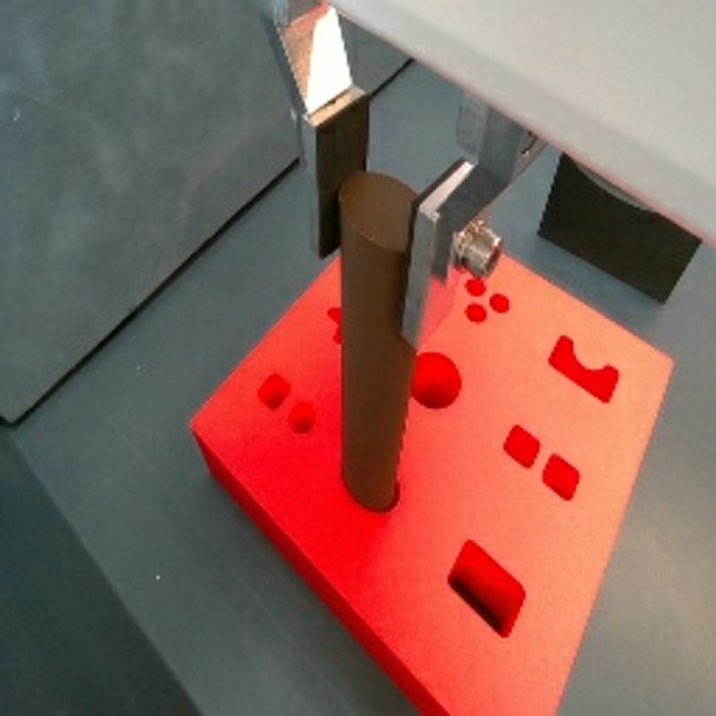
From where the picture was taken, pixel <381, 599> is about 22.5 cm away.
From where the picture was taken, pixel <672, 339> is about 36.2 cm away.
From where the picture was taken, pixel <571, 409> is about 27.5 cm away.
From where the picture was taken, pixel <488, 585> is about 25.1 cm away.
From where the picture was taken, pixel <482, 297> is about 32.0 cm away.
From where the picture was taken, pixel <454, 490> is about 25.1 cm away.
